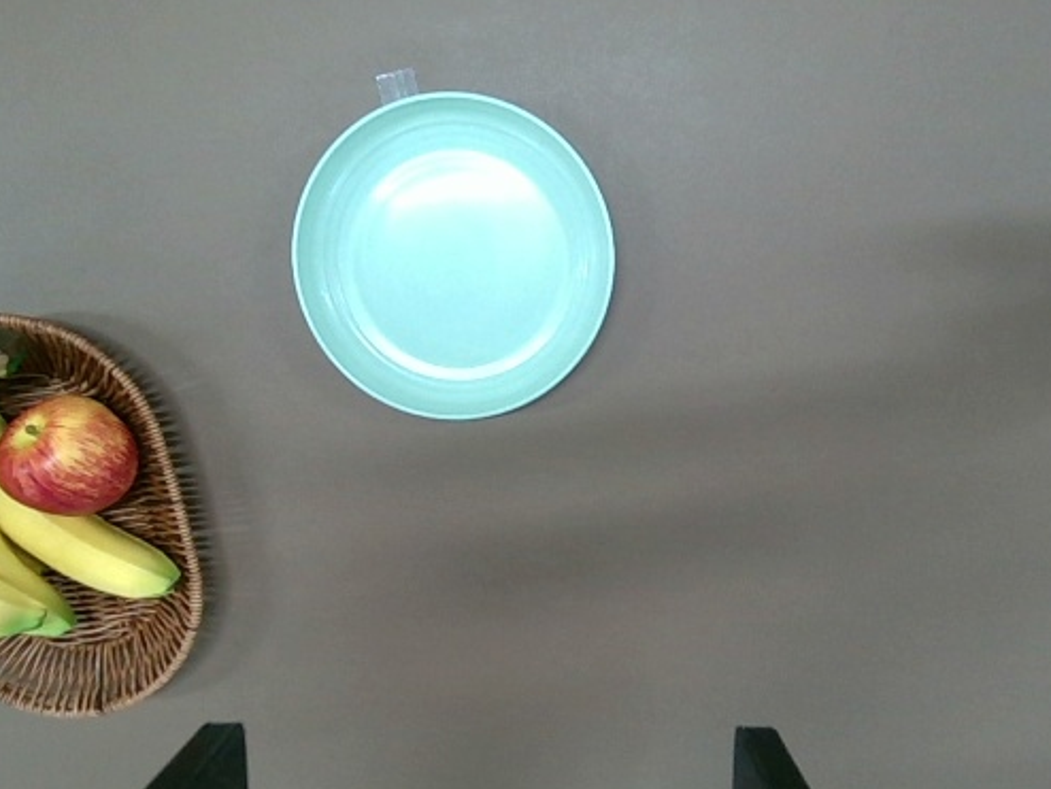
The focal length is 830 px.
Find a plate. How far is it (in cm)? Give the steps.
Pixel: (449, 226)
Edges: (453, 94), (453, 417)
Apparent span = 417 − 94 = 323 px
Real span ≈ 19.6 cm
Distance from the camera = focal length × real span / apparent span = 830 × 19.6 / 323 = 50.4 cm
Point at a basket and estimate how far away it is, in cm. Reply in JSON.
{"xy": [124, 647], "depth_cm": 57.4}
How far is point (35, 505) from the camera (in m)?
0.49
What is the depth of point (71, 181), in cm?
51.9
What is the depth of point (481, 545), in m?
0.57
